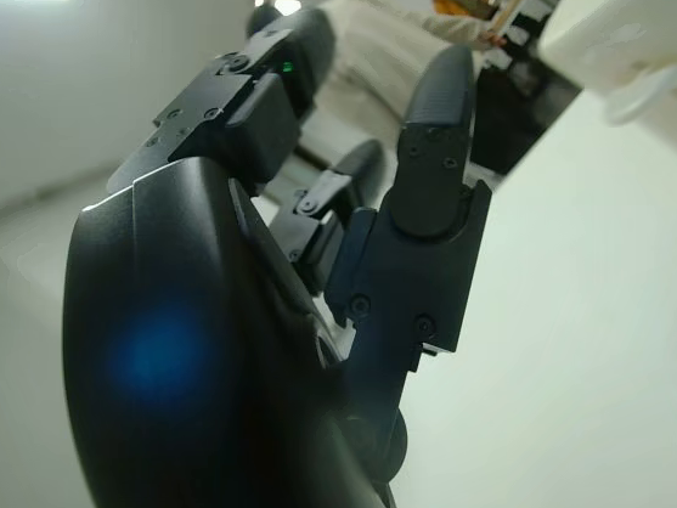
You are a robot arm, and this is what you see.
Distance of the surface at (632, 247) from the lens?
The depth is 11.3 inches.

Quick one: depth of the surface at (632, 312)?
Roughly 10.0 inches from the viewpoint.

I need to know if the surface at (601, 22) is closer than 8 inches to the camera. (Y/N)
Y

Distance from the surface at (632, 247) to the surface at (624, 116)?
Around 7.1 inches, point to point.

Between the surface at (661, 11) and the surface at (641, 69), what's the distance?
About 1.3 inches, straight-line.

